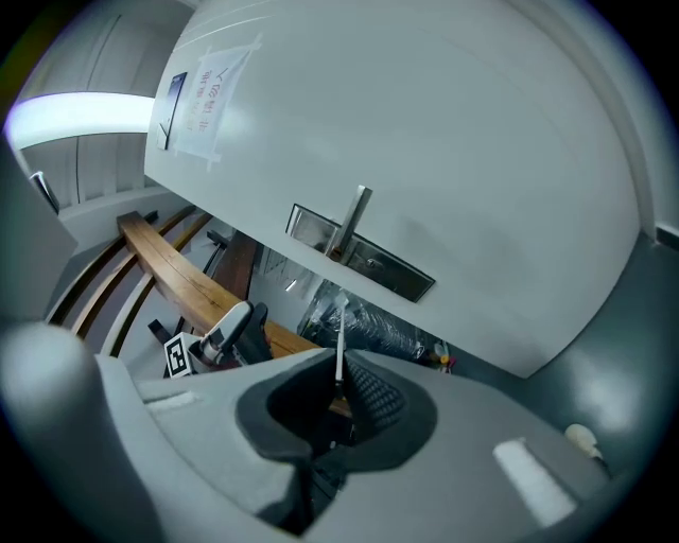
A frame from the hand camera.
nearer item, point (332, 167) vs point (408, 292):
point (332, 167)
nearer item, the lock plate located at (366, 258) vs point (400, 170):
point (400, 170)
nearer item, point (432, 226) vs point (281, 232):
point (432, 226)
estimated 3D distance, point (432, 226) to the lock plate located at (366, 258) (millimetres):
137
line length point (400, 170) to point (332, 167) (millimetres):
118
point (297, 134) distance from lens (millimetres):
241
